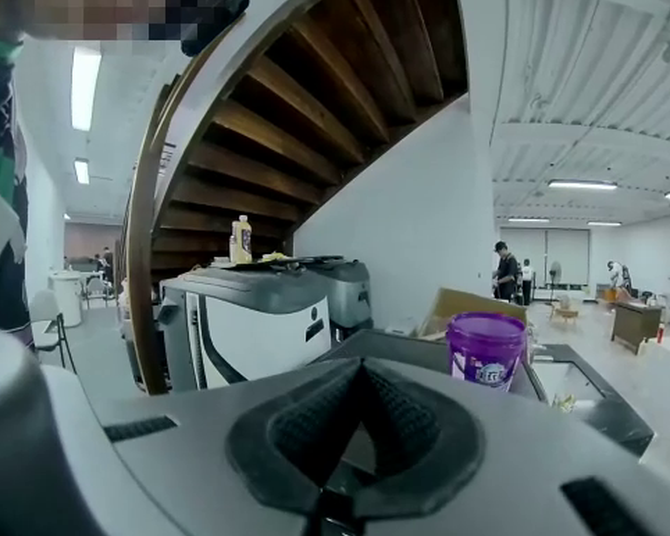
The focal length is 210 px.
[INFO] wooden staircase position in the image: (x=285, y=89)
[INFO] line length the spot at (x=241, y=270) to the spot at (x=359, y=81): 1.28 metres.
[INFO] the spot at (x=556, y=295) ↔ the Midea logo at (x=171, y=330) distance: Midea logo not visible.
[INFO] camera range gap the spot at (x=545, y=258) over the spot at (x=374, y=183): 1.99 metres.
